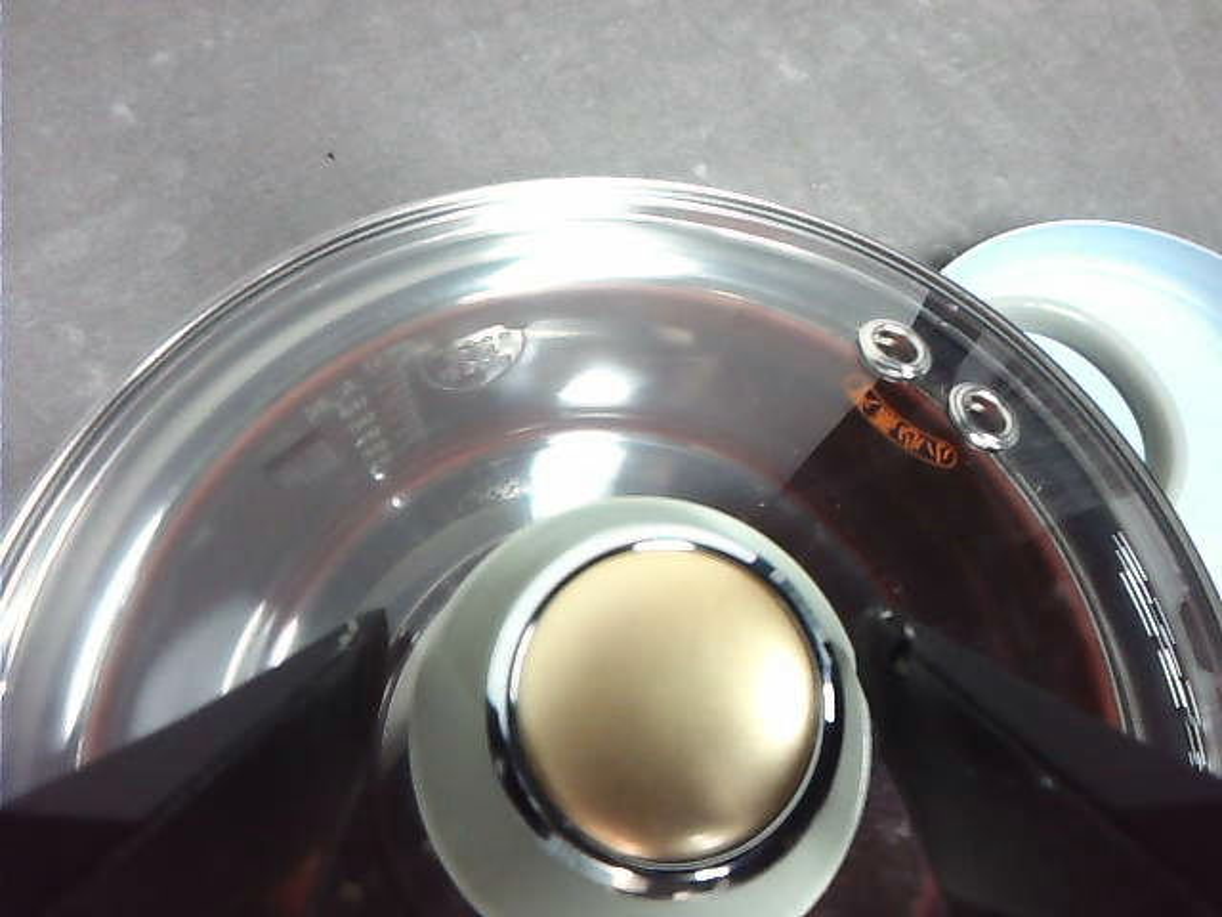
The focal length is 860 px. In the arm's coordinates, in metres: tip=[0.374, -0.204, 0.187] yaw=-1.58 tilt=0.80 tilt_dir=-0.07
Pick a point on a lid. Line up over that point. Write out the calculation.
Lid: pixel (493, 362)
Going straight down, the gripper lands at: (624, 635)
Gap right in the picture ≈ -0.029 m
Gap up in the picture ≈ 0.075 m
Picture right, in the arm's axes = (cos(yaw), sin(yaw)) = (cos(-1.58), sin(-1.58)) = (-0.009, -1.000)
Picture up, in the arm's axes = (-sin(yaw), cos(yaw)) = (1.000, -0.009)
Move = gap right × picture right + gap up × picture up = -0.029 × (-0.009, -1.000) + 0.075 × (1.000, -0.009) = (0.075, 0.028) m
Goal = tip + move = (0.374, -0.204) + (0.075, 0.028) = (0.449, -0.176) m
Distance to move = √(0.075² + 0.028²) = 0.080 m
Already lined up (within 0.02 m)? 0.080 ≥ 0.02, so no
